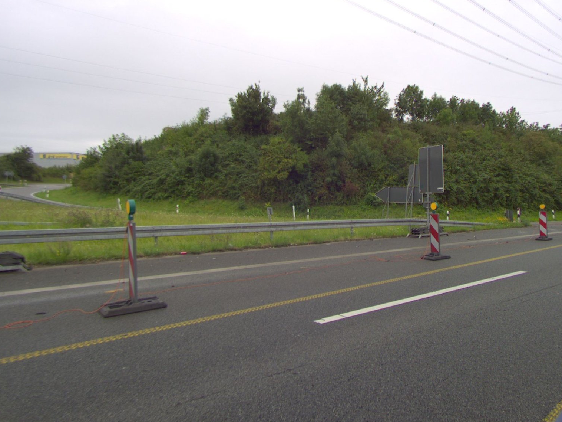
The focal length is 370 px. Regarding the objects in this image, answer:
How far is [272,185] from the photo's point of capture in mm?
36148

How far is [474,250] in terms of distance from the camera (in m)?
11.1

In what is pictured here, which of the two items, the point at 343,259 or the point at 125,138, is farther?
the point at 125,138

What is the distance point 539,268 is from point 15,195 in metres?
39.4

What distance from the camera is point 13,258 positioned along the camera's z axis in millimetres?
7910

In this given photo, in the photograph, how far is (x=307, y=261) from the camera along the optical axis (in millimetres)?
9095

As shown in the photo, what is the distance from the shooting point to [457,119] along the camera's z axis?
59556 mm

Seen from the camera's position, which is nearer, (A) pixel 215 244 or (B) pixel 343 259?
(B) pixel 343 259

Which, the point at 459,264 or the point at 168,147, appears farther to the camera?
the point at 168,147

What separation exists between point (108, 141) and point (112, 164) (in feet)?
35.3

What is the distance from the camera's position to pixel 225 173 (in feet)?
130

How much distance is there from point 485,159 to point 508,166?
11.5 ft

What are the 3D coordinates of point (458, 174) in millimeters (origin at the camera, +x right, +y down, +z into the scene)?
(18850, -3733, 38121)

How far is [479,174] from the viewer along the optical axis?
124 ft

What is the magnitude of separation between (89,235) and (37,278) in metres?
2.69

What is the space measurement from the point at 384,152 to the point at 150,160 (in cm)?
2850

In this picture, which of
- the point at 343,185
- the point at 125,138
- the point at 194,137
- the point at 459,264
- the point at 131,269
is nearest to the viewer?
the point at 131,269

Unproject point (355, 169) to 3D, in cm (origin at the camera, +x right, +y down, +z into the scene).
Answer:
(735, -390, 3589)

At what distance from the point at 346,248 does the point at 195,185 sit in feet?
98.2

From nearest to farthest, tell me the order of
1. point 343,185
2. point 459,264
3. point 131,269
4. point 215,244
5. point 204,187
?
point 131,269
point 459,264
point 215,244
point 343,185
point 204,187

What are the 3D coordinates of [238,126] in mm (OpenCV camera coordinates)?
(-5526, -10741, 48768)

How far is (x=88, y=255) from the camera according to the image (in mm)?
9484

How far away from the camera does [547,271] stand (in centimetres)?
770
